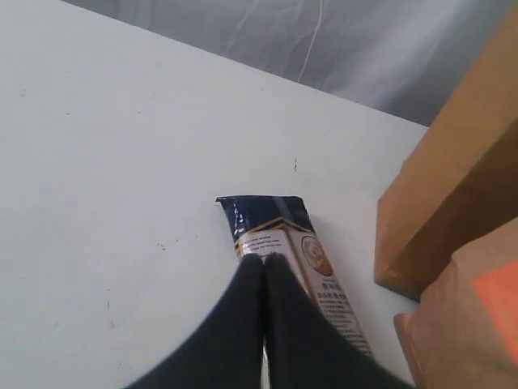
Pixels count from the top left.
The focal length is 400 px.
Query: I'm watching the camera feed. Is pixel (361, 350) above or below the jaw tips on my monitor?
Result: below
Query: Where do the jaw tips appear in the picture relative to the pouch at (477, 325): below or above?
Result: above
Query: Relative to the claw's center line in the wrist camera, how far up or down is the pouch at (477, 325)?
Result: 0.127 m down
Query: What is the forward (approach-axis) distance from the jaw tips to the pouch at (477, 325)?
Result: about 0.129 m
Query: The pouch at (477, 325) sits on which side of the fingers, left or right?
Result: right
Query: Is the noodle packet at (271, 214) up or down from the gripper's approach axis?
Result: down
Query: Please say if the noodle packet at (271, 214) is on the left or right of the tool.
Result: right
